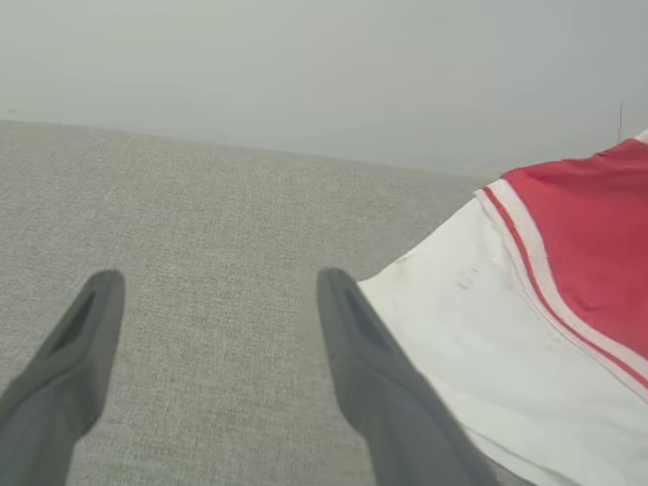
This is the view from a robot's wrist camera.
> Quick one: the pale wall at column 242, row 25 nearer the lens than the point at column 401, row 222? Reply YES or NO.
NO
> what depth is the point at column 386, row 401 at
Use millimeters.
roughly 75mm
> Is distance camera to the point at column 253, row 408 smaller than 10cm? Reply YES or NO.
NO
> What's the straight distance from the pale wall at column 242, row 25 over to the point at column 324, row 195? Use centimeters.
roughly 27.0cm
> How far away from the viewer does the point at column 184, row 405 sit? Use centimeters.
roughly 18.7cm
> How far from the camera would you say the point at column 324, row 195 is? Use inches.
roughly 13.9in
